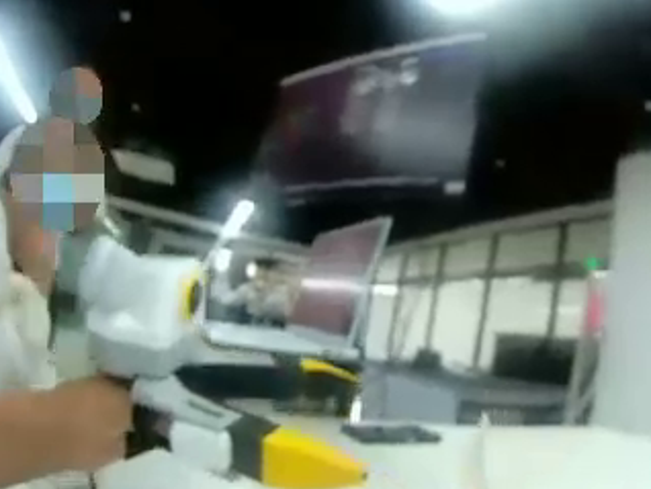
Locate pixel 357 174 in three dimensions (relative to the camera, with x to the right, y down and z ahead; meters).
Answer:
(0.058, -0.135, 0.847)

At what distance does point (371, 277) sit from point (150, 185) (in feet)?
15.90

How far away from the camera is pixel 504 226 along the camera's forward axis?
4.49m

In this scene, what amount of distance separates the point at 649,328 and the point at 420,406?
1.56 m

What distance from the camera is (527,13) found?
2.03 metres

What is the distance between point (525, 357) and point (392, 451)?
12.046 feet

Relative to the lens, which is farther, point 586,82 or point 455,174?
point 586,82

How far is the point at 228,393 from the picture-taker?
10.91 inches

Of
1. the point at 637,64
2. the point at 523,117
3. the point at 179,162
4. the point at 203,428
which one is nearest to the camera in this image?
the point at 203,428

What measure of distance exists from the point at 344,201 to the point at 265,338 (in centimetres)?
30.9

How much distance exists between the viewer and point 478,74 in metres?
0.73

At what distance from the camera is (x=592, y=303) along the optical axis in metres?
2.48

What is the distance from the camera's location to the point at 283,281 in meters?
5.03

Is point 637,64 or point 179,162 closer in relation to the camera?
point 637,64

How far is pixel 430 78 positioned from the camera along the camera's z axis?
2.607ft

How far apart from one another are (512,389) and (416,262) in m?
3.18

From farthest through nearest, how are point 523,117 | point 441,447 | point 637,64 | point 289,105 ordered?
point 523,117, point 637,64, point 289,105, point 441,447

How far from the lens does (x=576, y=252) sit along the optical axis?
361.9 cm

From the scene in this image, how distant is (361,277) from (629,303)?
2480 mm

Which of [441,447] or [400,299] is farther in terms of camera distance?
[400,299]

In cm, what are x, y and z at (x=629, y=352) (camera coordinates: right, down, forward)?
(191.1, 67.6, 221.8)

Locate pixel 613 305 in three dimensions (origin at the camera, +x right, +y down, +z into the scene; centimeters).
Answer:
(191.2, 38.7, 244.3)

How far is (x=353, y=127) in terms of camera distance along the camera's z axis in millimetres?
891
